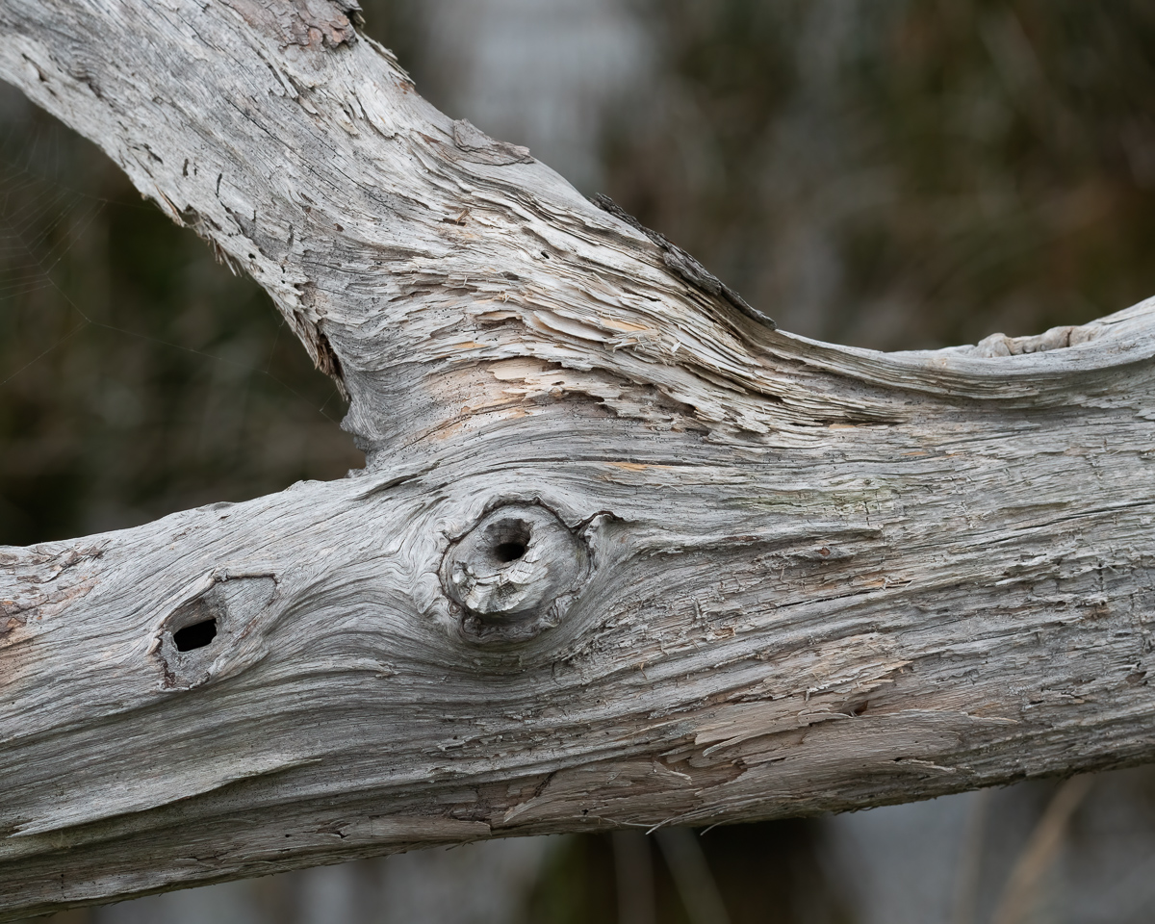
the raised knot @ (514, 573) width ... 31 mm
the raised knot @ (514, 573) depth from viewpoint ... 248 mm
